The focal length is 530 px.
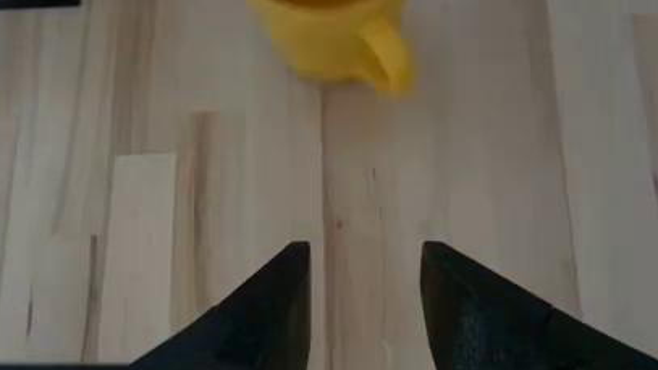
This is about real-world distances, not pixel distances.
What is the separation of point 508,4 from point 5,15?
0.344 m

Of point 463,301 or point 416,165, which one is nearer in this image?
point 463,301

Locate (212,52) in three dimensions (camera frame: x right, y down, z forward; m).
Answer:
(-0.076, -0.086, 0.340)

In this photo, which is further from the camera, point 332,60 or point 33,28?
point 33,28

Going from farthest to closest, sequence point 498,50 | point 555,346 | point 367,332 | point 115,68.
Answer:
point 115,68, point 498,50, point 367,332, point 555,346

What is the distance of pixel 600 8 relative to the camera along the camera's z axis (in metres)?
0.313

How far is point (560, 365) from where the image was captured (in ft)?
0.196

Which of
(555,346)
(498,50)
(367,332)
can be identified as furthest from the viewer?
(498,50)

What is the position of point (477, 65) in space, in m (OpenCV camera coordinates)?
(0.090, -0.072, 0.315)

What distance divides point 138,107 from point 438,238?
207 mm

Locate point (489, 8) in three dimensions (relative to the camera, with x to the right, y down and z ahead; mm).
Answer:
(99, -109, 322)

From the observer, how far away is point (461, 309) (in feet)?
0.273

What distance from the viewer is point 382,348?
11.43 inches

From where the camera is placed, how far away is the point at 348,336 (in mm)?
294

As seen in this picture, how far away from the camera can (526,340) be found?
6.6cm

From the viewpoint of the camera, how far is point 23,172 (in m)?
0.341

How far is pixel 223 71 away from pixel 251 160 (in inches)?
2.48

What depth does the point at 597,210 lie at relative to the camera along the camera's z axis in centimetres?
29.0

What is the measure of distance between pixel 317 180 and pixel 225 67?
0.319ft

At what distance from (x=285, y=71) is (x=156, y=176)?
0.344 ft

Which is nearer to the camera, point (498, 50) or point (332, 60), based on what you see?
point (332, 60)

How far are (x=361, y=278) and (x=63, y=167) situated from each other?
20.5 centimetres

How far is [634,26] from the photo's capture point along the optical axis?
1.010ft
